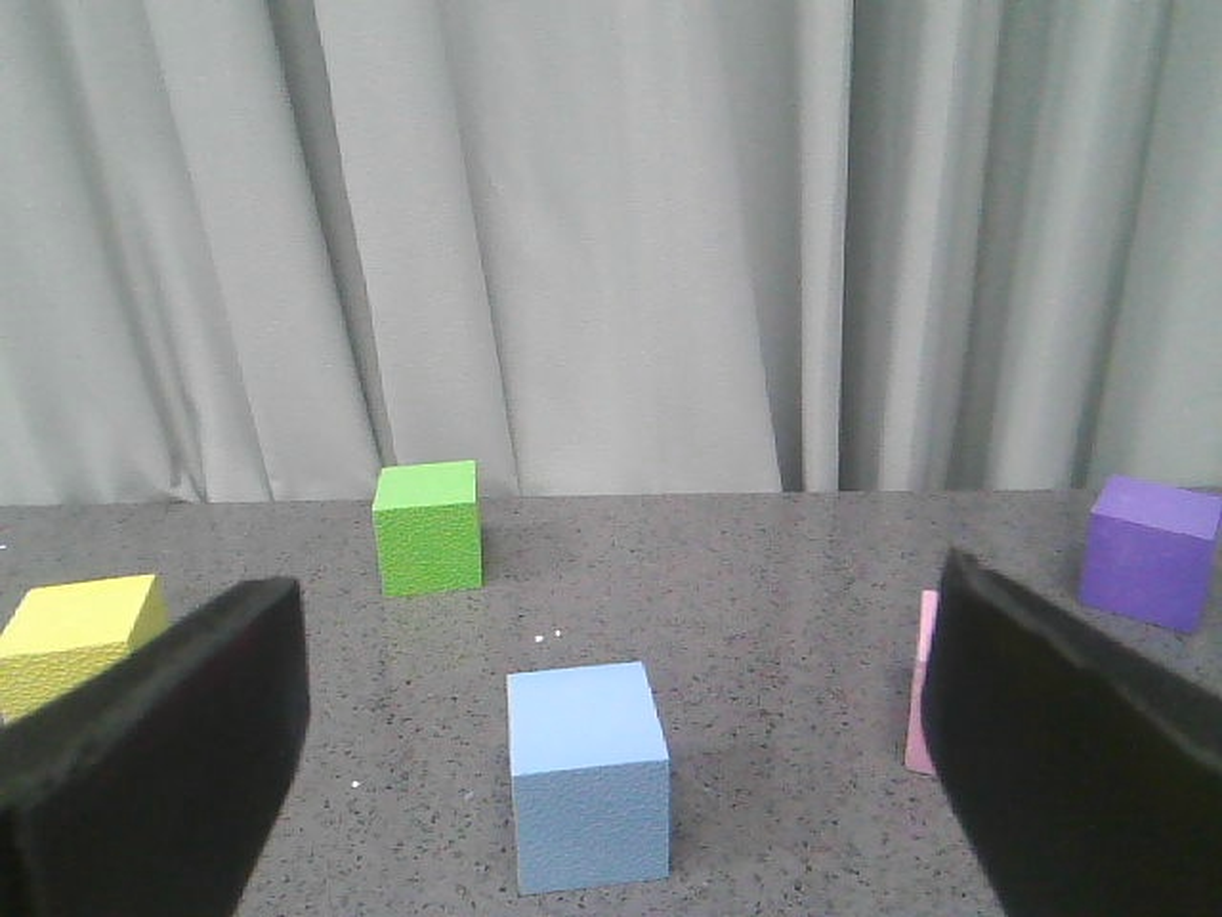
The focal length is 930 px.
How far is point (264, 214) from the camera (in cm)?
61.8
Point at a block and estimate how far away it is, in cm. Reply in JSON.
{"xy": [587, 746], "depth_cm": 36.3}
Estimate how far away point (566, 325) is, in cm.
67.2
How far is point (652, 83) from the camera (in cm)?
60.3
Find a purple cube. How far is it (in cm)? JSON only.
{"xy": [1148, 572], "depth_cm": 52.0}
